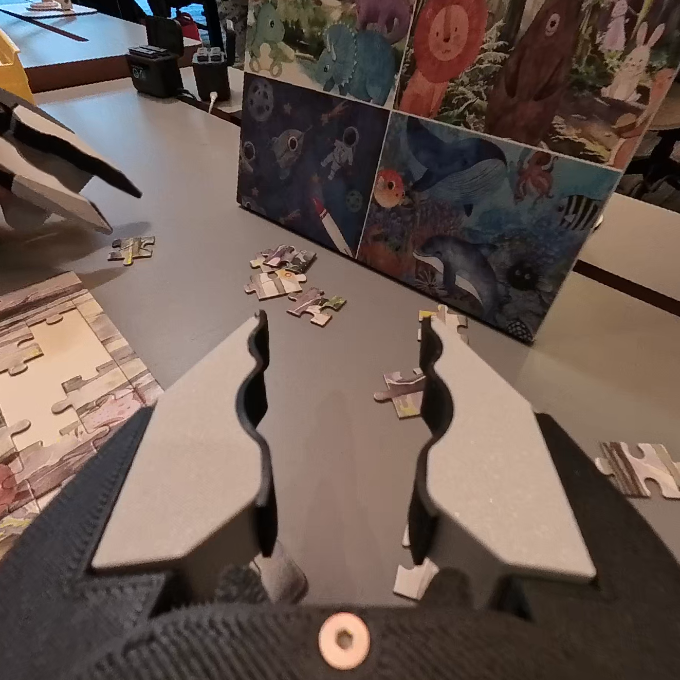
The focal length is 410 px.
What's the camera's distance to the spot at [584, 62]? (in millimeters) 219 mm
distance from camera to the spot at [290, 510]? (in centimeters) 19.6 cm
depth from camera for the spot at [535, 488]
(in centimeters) 7.2 cm
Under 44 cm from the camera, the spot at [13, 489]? yes
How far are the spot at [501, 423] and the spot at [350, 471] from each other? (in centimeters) 13.7 cm
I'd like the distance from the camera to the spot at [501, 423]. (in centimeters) 8.7 cm
